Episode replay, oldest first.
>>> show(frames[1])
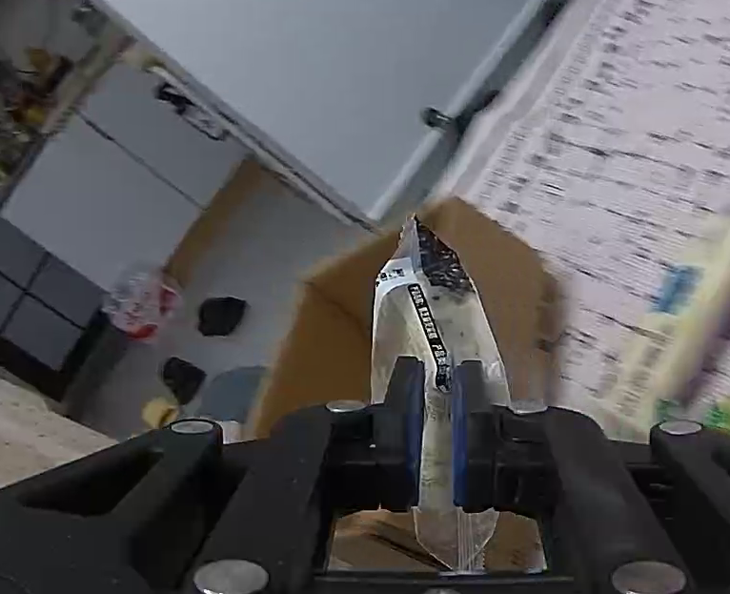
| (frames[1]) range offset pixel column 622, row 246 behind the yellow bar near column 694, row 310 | 9 cm |
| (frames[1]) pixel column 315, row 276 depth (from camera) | 47 cm |
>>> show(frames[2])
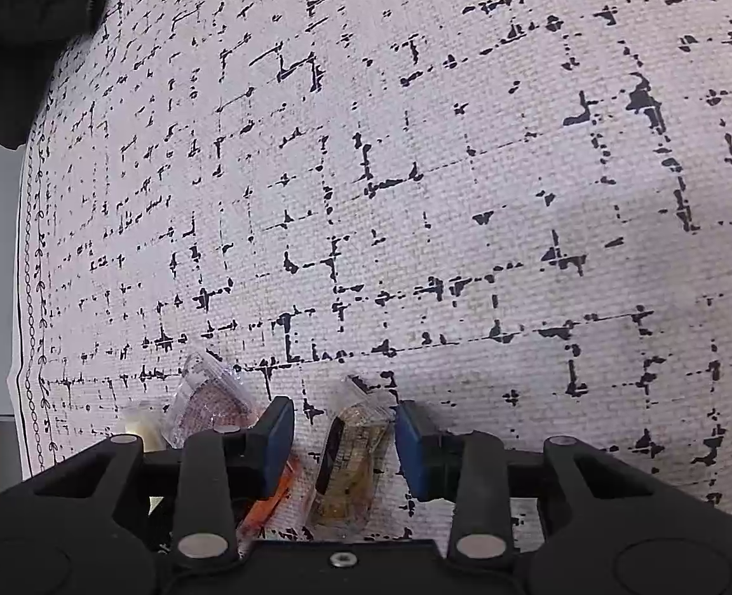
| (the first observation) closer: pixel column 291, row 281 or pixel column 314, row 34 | Pixel column 314, row 34 |
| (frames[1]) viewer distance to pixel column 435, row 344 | 13 cm |
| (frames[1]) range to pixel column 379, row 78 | 143 cm |
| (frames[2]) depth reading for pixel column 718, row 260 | 11 cm |
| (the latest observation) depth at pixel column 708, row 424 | 10 cm |
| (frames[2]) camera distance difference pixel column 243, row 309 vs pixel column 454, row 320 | 6 cm |
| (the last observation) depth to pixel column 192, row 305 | 23 cm |
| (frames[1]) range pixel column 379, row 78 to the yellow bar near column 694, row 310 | 123 cm |
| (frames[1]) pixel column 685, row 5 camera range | 43 cm |
